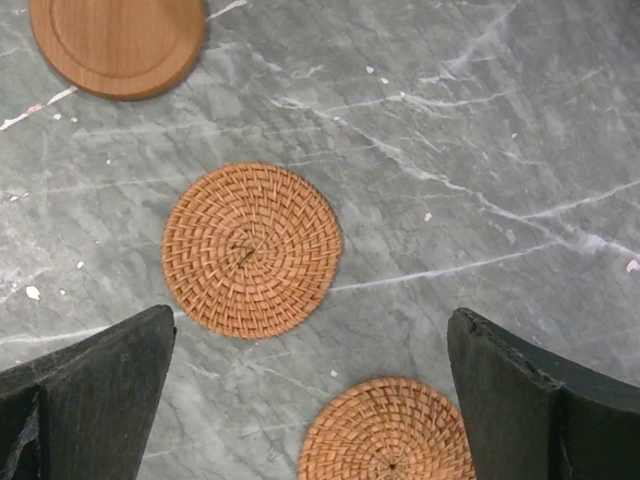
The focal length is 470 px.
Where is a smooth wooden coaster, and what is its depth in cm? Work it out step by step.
Pixel: (118, 44)
Edge pixels: (41, 50), (198, 50)
Apparent size = 198 - 41 = 157 px
Physical size ≈ 8.1 cm
Distance from the camera = focal length · physical size / apparent size = 470 · 8.1 / 157 = 24.2 cm
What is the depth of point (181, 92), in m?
0.265
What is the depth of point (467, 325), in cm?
12.7
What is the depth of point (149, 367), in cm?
13.1
